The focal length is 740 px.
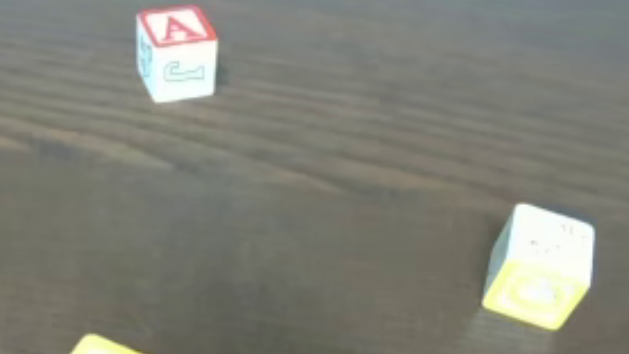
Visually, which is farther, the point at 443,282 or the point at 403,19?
the point at 403,19

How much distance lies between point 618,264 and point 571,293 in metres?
0.057

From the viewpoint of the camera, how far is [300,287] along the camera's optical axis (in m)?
0.277

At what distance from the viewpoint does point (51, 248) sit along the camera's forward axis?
271 mm

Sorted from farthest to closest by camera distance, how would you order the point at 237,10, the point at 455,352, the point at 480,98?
1. the point at 237,10
2. the point at 480,98
3. the point at 455,352

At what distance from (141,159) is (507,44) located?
22.1cm

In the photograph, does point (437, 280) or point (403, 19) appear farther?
point (403, 19)

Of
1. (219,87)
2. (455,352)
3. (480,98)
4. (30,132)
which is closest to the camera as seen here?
(455,352)

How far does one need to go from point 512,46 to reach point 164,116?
202 mm

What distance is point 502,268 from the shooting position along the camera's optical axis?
0.271 metres

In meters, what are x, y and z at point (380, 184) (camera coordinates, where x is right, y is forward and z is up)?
(0.028, 0.326, -0.004)

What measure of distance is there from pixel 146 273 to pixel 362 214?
0.094m

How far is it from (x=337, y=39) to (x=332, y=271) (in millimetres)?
161

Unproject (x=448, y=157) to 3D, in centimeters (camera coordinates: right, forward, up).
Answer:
(6.0, 34.7, 0.8)

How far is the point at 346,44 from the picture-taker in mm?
402

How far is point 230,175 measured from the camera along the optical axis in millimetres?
315

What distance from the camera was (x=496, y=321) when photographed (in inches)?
11.08

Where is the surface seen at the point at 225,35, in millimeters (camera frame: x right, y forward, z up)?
(-47, 392, 74)

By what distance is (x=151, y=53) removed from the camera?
326 millimetres

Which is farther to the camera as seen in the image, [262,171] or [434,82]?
[434,82]

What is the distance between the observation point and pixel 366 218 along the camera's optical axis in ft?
1.016

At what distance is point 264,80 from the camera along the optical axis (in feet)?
1.205
